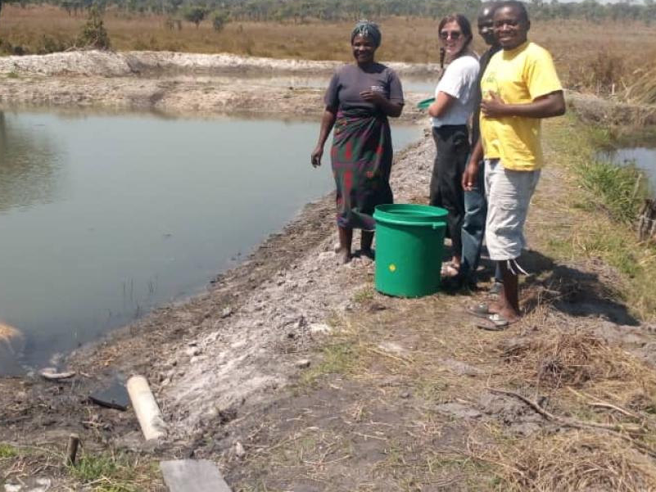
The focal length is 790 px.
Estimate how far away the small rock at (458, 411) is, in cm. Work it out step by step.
Edges: (435, 406), (482, 415)
Actual span ≈ 20.9 cm
Span in the image = √((482 − 435)² + (415 − 406)²) = 48 px
Distance = focal length × actual span ÷ span in the image = 790 × 20.9 ÷ 48 = 344.0 cm
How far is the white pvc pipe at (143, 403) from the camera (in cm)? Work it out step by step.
Edges: (133, 375), (158, 439)
Actual span ≈ 36.0 cm
Span in the image = √((158 − 133)² + (439 − 375)²) = 69 px
Distance = focal length × actual span ÷ span in the image = 790 × 36.0 ÷ 69 = 412.2 cm
